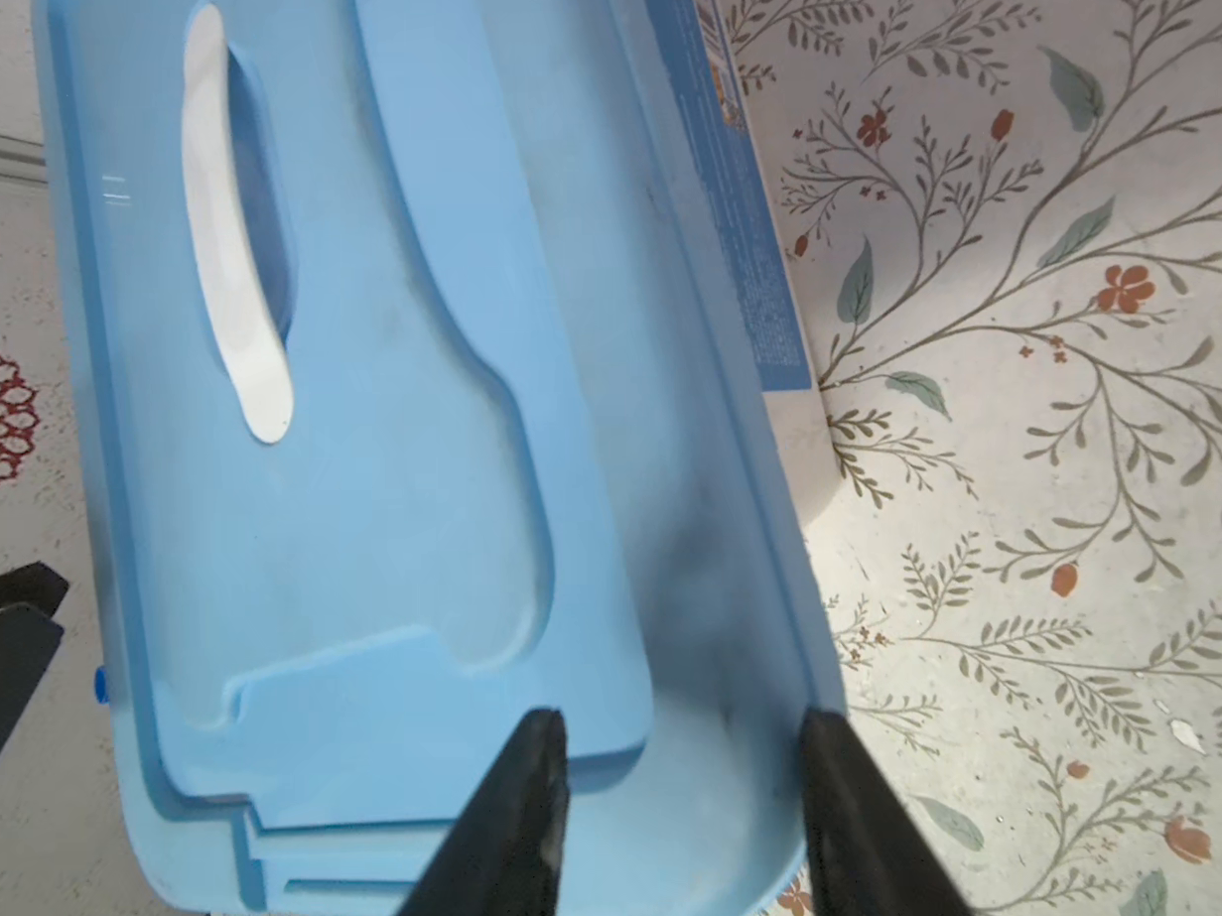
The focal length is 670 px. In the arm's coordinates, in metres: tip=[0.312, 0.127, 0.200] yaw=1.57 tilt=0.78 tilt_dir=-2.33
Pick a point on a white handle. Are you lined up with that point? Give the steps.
White handle: pixel (222, 255)
Spot straight below the gripper: (690, 738)
Offset right in the image ~ -0.130 m
Offset up in the image ~ 0.080 m
Image right, in the arm's axes = (cos(yaw), sin(yaw)) = (cos(1.57), sin(1.57)) = (0.001, 1.000)
Image up, in the arm's axes = (-sin(yaw), cos(yaw)) = (-1.000, 0.001)
Move = offset right * image right + offset up * image up = -0.130 * (0.001, 1.000) + 0.080 * (-1.000, 0.001) = (-0.080, -0.130) m
Target = tip + move = (0.312, 0.127) + (-0.080, -0.130) = (0.232, -0.003) m
Length of the move = sqrt((-0.080)**2 + (-0.130)**2) = 0.153 m
Lined up (within 0.02 m)? 0.153 >= 0.02, so no
